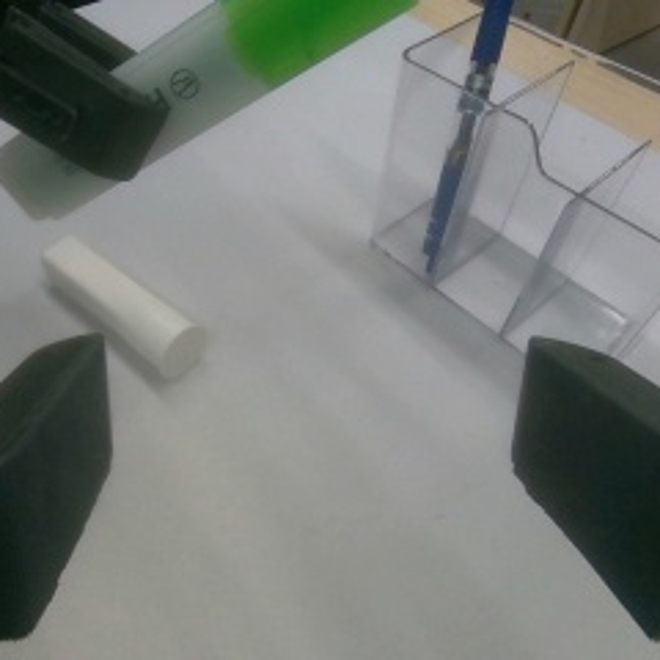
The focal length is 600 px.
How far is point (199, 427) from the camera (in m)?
0.247
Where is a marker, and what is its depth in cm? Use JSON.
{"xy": [248, 42], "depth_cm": 14.0}
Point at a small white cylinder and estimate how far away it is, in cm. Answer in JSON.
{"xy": [163, 336], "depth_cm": 24.5}
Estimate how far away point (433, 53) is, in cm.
24.4
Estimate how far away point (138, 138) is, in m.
0.149
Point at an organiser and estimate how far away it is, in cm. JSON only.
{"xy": [620, 171], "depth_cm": 22.7}
